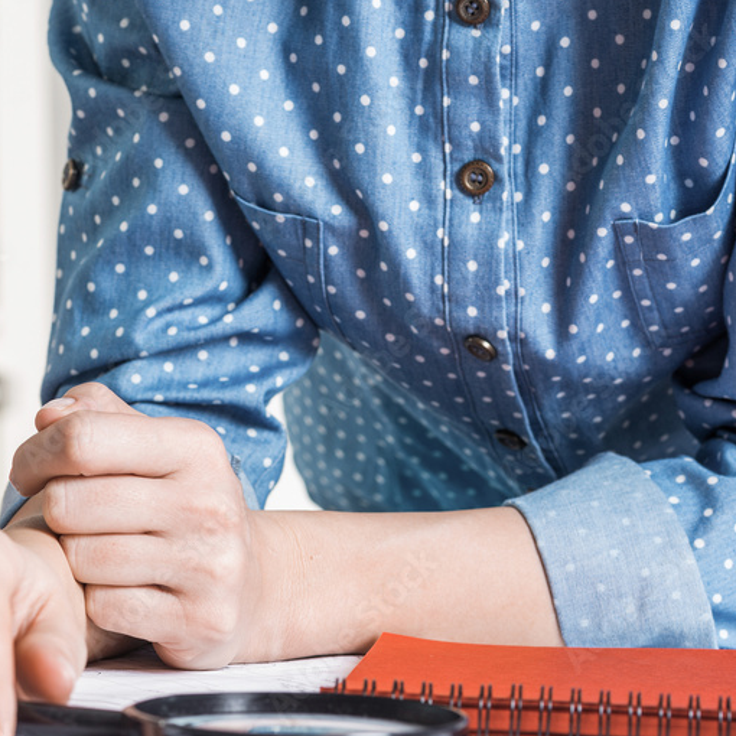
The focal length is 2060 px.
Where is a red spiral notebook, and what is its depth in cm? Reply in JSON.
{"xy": [599, 694], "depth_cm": 59.9}
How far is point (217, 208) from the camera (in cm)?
84.6
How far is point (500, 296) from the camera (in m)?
0.813
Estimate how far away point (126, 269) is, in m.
0.837
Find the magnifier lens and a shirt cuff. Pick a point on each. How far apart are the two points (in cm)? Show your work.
Magnifier lens: pixel (292, 723), depth ≈ 56.9 cm
Shirt cuff: pixel (618, 560), depth ≈ 71.9 cm
Gap in the image plane ≈ 12.2 cm
Depth gap = 71.9 - 56.9 = 15.0 cm
Straight-line distance = sqrt(gap in the image plane^2 + depth gap^2) = sqrt(12.2^2 + 15.0^2) = 19.3 cm
